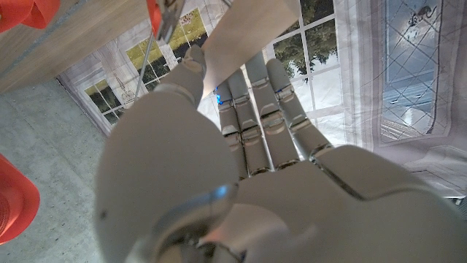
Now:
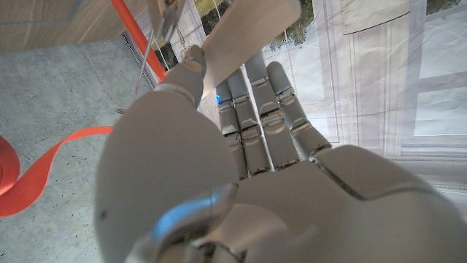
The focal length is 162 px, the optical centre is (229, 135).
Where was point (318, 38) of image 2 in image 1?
hidden
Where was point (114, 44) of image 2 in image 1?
[45, 87]
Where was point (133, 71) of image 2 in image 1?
[71, 111]
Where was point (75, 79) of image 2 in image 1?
out of view
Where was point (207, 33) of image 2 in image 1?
[145, 82]
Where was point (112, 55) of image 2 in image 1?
[43, 98]
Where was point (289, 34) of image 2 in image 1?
hidden
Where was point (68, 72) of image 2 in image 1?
out of view
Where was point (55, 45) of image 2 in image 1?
out of view
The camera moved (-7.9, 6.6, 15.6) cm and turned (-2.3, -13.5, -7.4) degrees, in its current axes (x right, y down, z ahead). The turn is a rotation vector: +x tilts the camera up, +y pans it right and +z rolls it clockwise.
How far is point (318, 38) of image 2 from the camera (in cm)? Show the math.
Match in image 1: hidden, so can't triangulate
Estimated depth ≈ 43.0 cm
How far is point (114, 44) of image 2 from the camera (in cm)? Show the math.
Match in image 1: (45, 87)
Lens distortion: small, but non-square pixels can throw off triangulation
Estimated depth ≈ 81.6 cm
